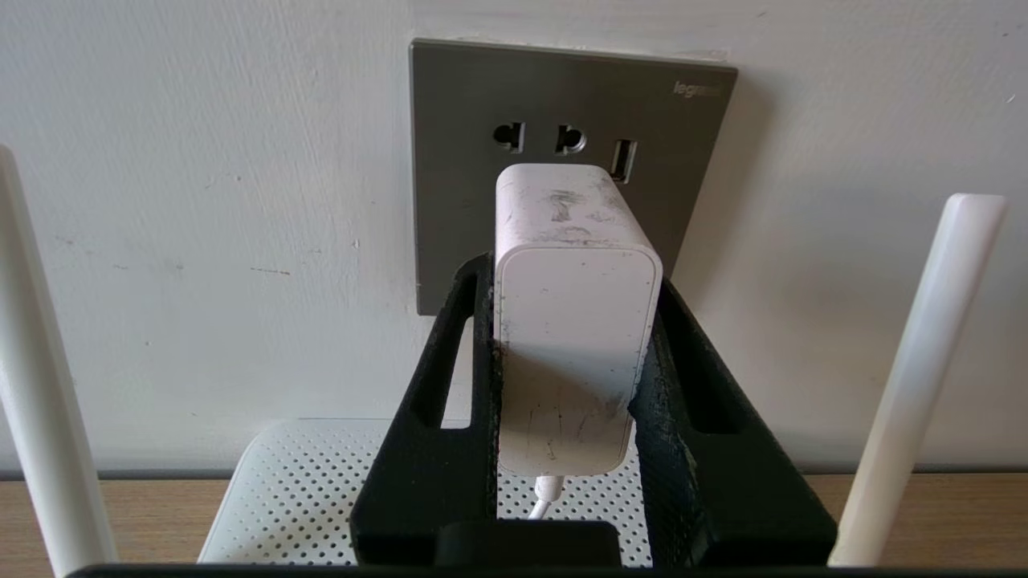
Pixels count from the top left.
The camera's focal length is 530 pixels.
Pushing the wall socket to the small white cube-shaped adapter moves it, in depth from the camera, closer
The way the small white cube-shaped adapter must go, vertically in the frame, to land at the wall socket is up.
